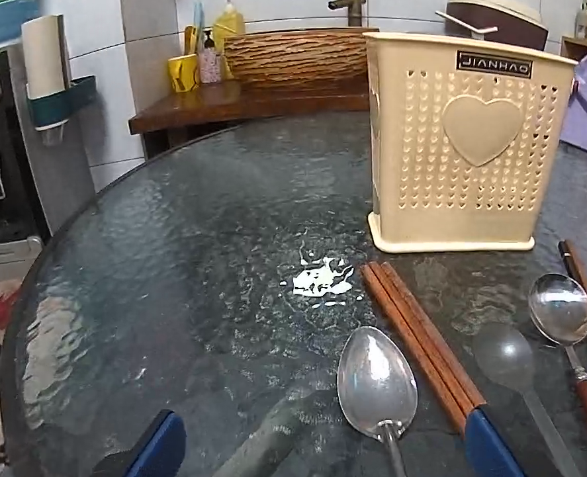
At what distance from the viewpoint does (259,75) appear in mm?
880

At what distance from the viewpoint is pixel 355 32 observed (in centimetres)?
82.3

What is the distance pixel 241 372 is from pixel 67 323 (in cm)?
14.6

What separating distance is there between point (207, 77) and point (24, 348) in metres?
1.039

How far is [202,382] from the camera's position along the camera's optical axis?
0.677ft

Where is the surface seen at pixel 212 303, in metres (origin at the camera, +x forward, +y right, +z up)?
(0.263, -0.054, -0.042)

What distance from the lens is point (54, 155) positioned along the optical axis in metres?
0.810

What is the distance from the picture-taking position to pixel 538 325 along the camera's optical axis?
0.687 ft

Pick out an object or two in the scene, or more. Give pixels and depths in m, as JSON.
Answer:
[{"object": "cream utensil holder", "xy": [466, 147], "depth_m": 0.249}, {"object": "table", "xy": [195, 266], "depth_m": 0.305}]

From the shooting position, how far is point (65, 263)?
33.0 centimetres

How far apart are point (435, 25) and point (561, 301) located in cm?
122.1

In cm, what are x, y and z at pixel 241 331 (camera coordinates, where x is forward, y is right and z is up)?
(23.9, -3.1, -5.5)

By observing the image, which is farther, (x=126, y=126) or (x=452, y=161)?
(x=126, y=126)

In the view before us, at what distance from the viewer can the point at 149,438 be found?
89 millimetres

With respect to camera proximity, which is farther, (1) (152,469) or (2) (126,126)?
(2) (126,126)

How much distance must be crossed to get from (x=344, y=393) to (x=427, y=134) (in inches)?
6.68

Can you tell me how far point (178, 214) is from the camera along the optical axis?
0.386 meters

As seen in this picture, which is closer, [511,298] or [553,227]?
[511,298]
